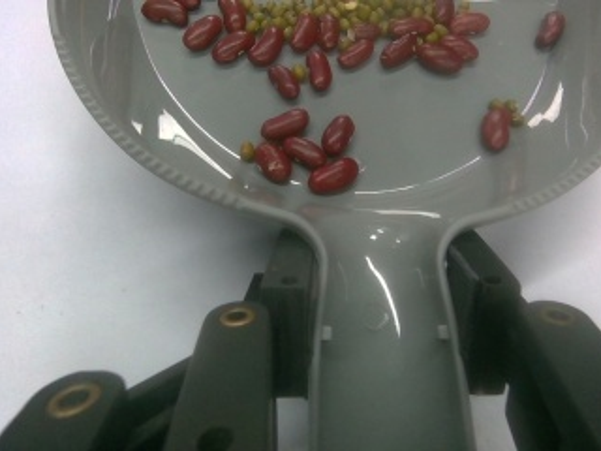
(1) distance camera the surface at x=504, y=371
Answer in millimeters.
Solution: 71 mm
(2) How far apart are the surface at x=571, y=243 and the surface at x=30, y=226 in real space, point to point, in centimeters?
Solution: 17.3 cm
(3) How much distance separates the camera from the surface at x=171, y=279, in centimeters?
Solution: 12.3 cm
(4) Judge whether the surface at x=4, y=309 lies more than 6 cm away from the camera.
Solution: yep
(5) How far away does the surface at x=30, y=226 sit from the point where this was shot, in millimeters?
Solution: 135 mm
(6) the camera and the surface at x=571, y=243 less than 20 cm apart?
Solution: yep
